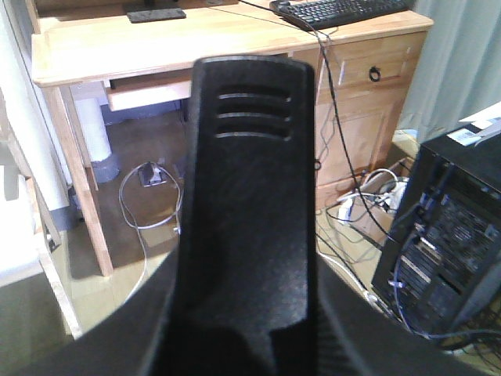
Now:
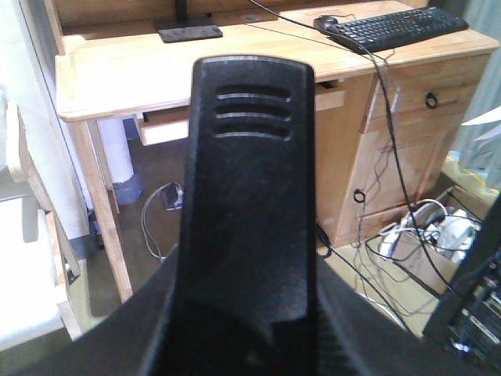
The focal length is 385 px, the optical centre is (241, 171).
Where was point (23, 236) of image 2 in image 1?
[4, 196]
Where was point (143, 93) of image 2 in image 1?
[109, 63]
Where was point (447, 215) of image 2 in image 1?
[397, 181]
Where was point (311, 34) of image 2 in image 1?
[267, 15]
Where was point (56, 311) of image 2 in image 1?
[35, 256]
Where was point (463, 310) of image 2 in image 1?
[402, 257]
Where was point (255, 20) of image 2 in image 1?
[217, 4]
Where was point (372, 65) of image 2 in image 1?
[316, 40]
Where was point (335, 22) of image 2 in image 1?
[287, 4]
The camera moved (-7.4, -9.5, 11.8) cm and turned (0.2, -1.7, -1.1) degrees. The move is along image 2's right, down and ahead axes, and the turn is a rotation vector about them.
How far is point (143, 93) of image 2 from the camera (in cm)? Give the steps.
Match in image 1: (109, 63)
Lens distortion: small
With the camera's turn undone = (109, 63) rotated by (-0.2, 1.7, 1.1) degrees = (124, 63)
Shift in y = 63 - 93 = -30 px
Pixels from centre = 63 - 171 = -108 px
Depth = (focal length * move down - pixels from centre * move ahead) / shift = (385 * (-9.5) - (-108) * 11.8) / (-30) = (-3657.5 - (-1274.4)) / (-30) = -2383.1 / (-30) = 79.4 cm
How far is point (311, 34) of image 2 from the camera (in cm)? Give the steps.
Match in image 1: (267, 15)
Lens distortion: small
With the camera's turn undone = (267, 15) rotated by (-0.2, 1.7, 1.1) degrees = (281, 17)
Shift in x = 281 - 311 = -30 px
Pixels from centre = 281 - 241 = 40 px
Depth = (focal length * move right - pixels from centre * move ahead) / shift = (385 * (-7.4) - 40 * 11.8) / (-30) = (-2849 - 472) / (-30) = -3321 / (-30) = 110.7 cm
